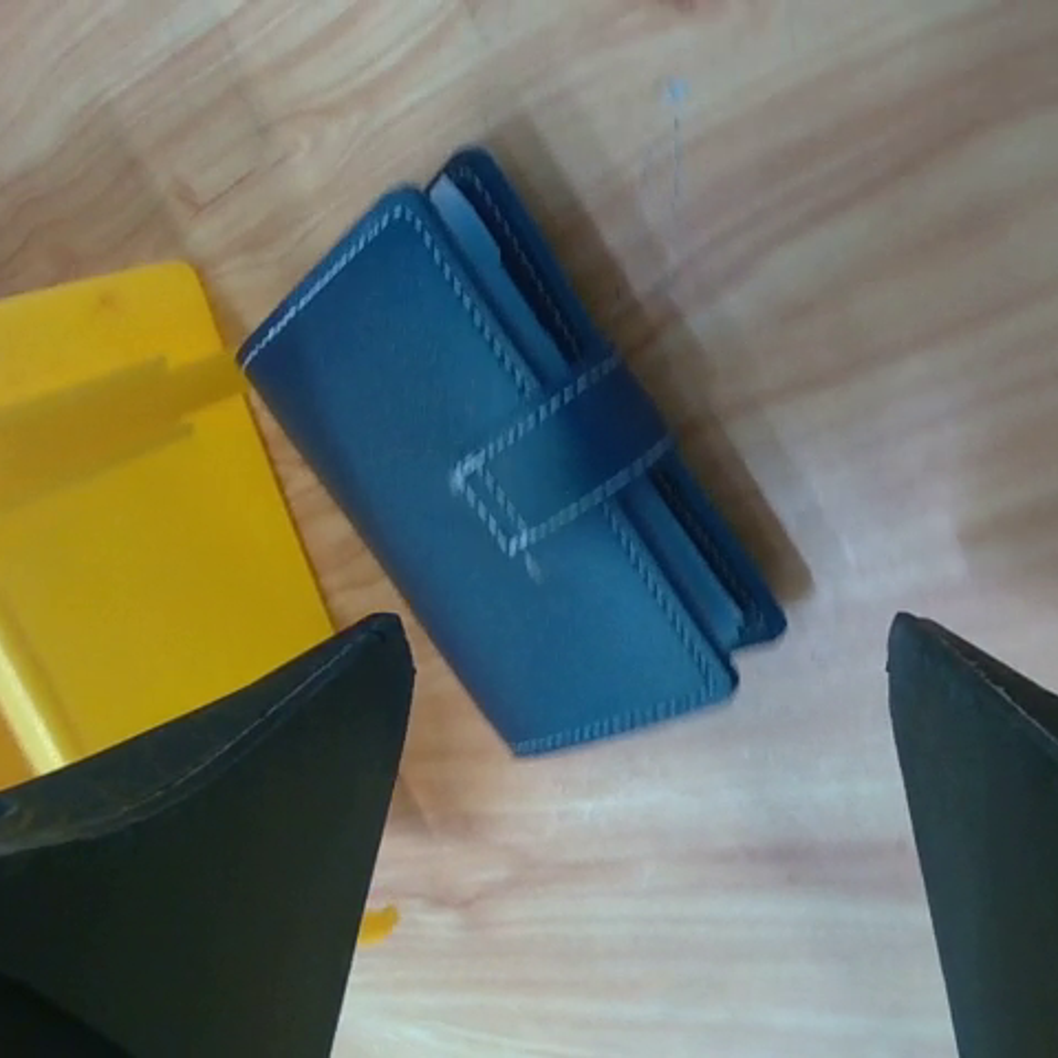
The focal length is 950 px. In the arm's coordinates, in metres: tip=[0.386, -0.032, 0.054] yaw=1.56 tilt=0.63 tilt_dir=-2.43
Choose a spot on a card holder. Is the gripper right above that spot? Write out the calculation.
Card holder: at (459, 402)
Going straight down, the gripper lands at: (661, 586)
Gap right in the picture ≈ -0.037 m
Gap up in the picture ≈ 0.030 m
Picture right, in the arm's axes = (cos(yaw), sin(yaw)) = (cos(1.56), sin(1.56)) = (0.011, 1.000)
Picture up, in the arm's axes = (-sin(yaw), cos(yaw)) = (-1.000, 0.011)
Move = gap right × picture right + gap up × picture up = -0.037 × (0.011, 1.000) + 0.030 × (-1.000, 0.011) = (-0.030, -0.037) m
Target = tip + move = (0.386, -0.032) + (-0.030, -0.037) = (0.356, -0.069) m
Distance to move = √((-0.030)² + (-0.037)²) = 0.048 m
Lined up (within 0.02 m)? 0.048 ≥ 0.02, so no
